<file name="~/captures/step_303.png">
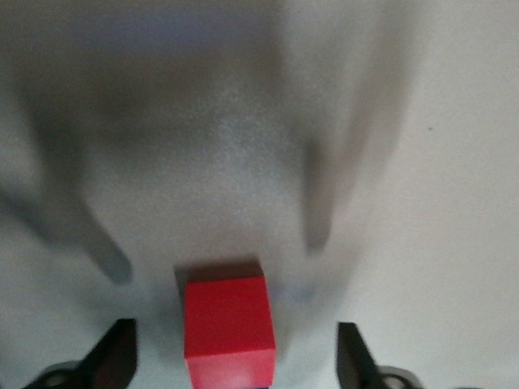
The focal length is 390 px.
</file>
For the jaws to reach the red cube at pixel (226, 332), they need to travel 0 cm to the left, 2 cm up and 2 cm back.
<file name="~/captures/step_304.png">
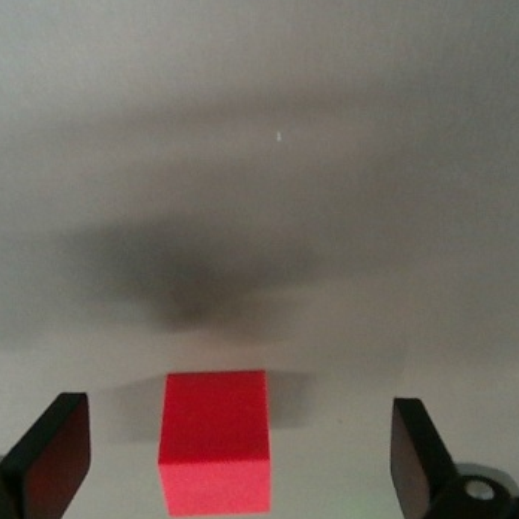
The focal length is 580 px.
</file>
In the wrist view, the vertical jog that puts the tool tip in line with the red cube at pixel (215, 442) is 1 cm down.
